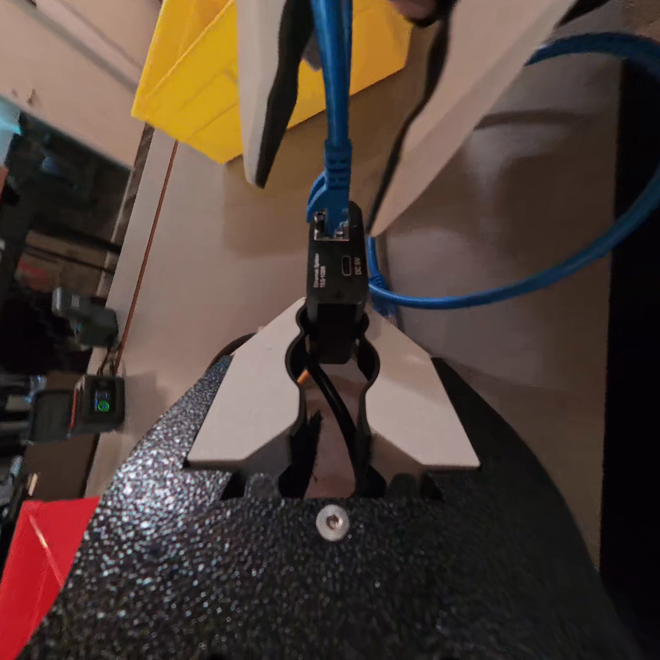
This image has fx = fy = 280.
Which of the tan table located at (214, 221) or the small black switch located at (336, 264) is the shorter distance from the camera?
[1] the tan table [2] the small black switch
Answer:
2
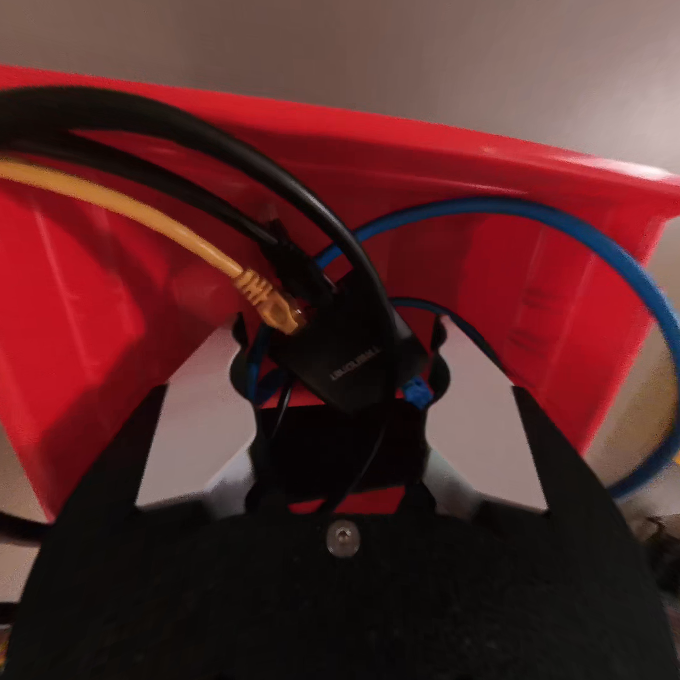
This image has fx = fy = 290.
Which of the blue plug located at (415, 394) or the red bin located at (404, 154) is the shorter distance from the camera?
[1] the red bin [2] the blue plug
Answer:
1
